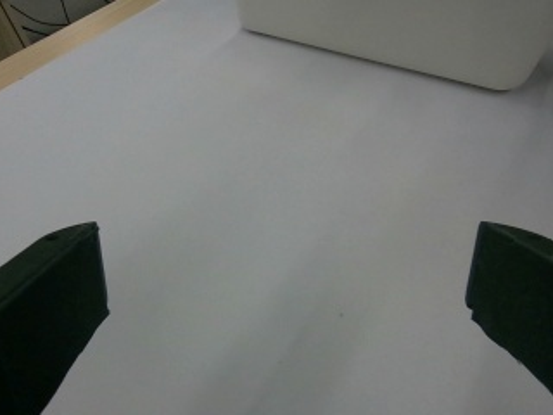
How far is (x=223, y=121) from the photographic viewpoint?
29.9cm

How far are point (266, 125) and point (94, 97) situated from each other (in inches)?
6.31

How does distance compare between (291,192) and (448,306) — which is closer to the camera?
(448,306)

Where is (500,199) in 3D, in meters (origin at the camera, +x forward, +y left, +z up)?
(0.246, -0.142, 0.005)

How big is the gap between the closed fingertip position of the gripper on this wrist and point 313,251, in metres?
0.11

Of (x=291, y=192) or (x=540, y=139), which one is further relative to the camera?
(x=540, y=139)

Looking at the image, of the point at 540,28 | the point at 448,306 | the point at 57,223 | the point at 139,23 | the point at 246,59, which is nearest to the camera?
the point at 448,306

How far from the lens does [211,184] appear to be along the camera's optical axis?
10.10 inches

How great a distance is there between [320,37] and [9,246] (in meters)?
0.30

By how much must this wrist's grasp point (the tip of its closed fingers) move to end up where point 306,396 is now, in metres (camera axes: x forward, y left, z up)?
(0.058, -0.010, -0.079)

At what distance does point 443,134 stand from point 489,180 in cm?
5.1

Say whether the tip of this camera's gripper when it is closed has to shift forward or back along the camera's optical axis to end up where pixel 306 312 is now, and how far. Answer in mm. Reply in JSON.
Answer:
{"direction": "forward", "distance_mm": 84}

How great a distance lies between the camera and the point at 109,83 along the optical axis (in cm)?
33.6

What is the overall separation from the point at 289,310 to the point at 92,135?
211mm

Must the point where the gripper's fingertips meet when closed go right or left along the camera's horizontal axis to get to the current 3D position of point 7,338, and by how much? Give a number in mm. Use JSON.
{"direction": "left", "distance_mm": 45}

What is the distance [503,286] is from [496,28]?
0.853 feet

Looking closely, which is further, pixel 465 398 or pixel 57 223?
pixel 57 223

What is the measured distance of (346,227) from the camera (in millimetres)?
233

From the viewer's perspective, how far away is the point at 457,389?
0.17 metres

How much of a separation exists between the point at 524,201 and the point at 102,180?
11.05 inches

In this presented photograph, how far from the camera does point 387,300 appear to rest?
202 mm

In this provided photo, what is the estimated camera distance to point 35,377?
0.199 feet

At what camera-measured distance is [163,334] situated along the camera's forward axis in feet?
0.62

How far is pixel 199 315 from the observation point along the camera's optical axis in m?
0.20

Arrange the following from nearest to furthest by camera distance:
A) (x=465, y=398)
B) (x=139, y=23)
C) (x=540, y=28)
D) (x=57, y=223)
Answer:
1. (x=465, y=398)
2. (x=57, y=223)
3. (x=540, y=28)
4. (x=139, y=23)

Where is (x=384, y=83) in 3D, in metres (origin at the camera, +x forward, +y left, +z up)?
(0.328, -0.093, 0.106)

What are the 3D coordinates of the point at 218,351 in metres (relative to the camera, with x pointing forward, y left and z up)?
(0.184, 0.029, -0.072)
